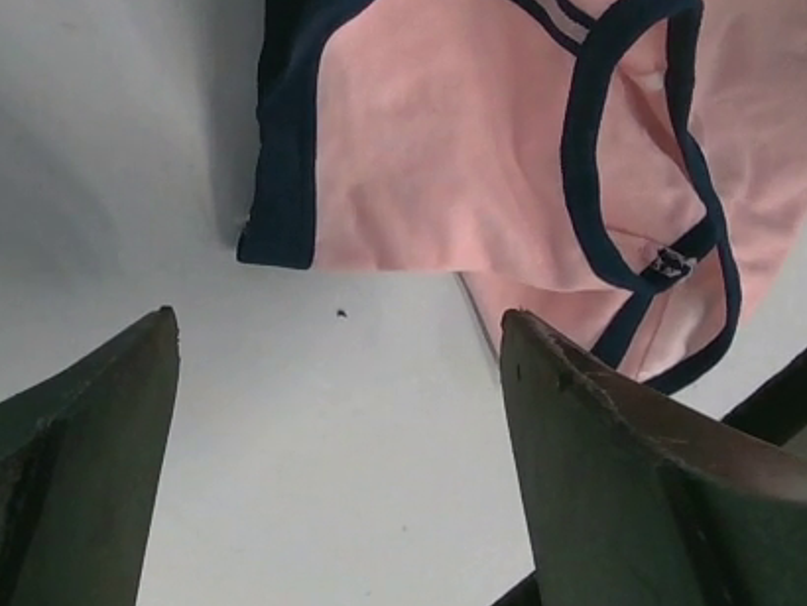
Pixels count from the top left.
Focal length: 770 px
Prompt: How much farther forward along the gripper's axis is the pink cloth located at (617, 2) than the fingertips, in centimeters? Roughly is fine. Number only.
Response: 4

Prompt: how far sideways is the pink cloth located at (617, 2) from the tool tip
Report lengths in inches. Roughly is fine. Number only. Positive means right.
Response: 2

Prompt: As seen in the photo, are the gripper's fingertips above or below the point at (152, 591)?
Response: above

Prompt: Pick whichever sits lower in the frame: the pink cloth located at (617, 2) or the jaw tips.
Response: the jaw tips

